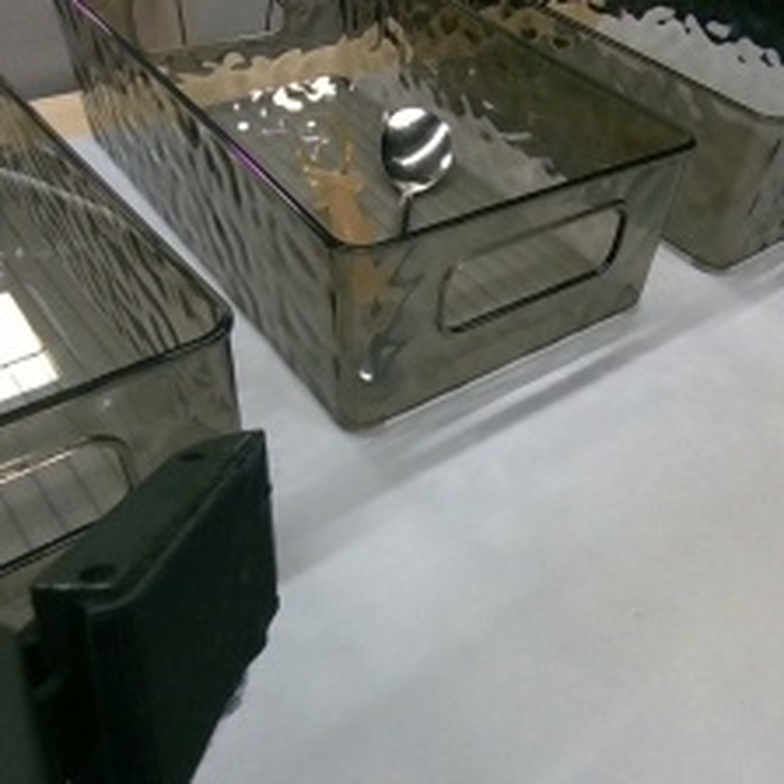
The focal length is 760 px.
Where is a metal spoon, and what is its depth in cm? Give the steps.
Pixel: (414, 131)
Opposite edges: (386, 171), (446, 171)
Span in pixels = 446 − 386 = 60 px
Real span ≈ 2.9 cm
Depth = focal length × real span ÷ span in pixels = 760 × 2.9 ÷ 60 = 36.7 cm
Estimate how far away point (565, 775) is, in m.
0.192
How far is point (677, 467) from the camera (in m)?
0.270
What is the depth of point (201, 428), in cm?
19.5
